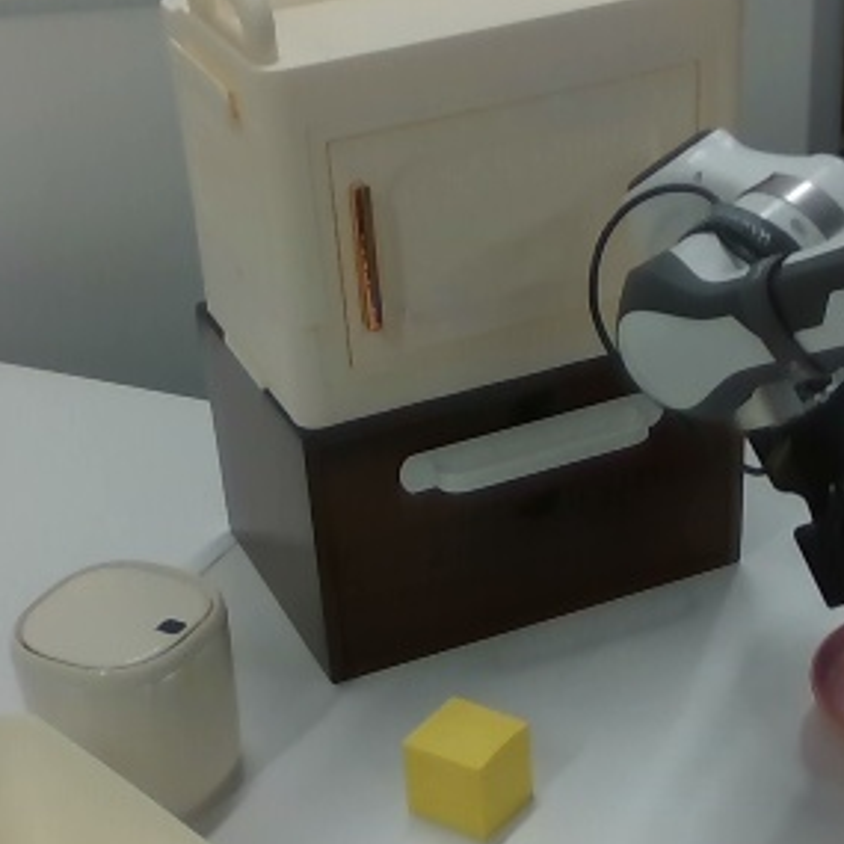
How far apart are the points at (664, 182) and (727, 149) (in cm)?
4.1
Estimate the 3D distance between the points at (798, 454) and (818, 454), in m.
0.013
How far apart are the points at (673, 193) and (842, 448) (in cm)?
19.9
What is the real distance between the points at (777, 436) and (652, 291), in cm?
19.4
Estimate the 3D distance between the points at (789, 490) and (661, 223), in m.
0.199
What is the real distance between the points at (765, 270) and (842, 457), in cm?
24.8
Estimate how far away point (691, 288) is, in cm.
99.0
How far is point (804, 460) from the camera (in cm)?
116.0
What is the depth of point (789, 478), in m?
1.172
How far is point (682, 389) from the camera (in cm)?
102.4
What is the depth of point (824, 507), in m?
1.172
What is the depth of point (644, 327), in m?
1.018
